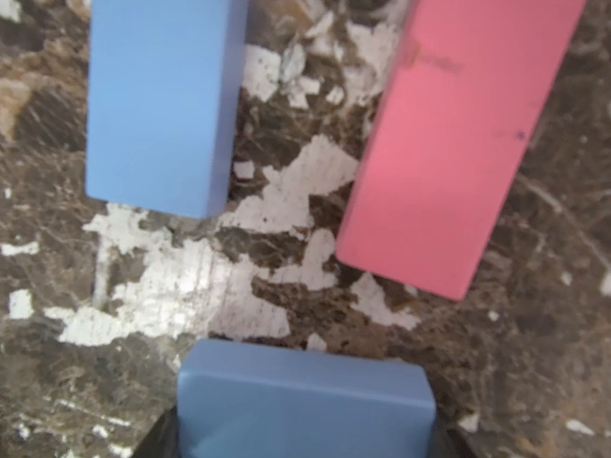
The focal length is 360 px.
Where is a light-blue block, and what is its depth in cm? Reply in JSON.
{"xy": [303, 421], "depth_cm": 8.5}
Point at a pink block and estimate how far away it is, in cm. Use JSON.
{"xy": [496, 12], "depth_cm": 6.7}
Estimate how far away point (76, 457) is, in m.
0.116
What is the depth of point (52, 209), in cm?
9.9
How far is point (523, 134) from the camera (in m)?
0.071
